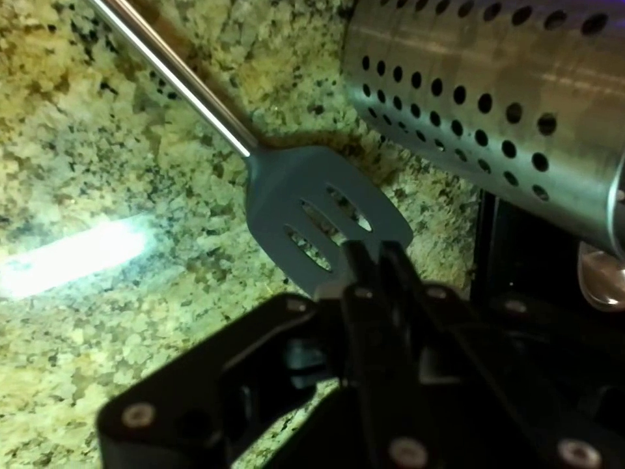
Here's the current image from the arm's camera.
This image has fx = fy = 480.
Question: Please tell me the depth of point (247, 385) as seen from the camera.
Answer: Roughly 10.3 cm.

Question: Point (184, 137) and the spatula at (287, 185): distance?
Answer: Roughly 6.9 cm.

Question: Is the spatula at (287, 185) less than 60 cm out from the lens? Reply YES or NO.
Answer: YES.

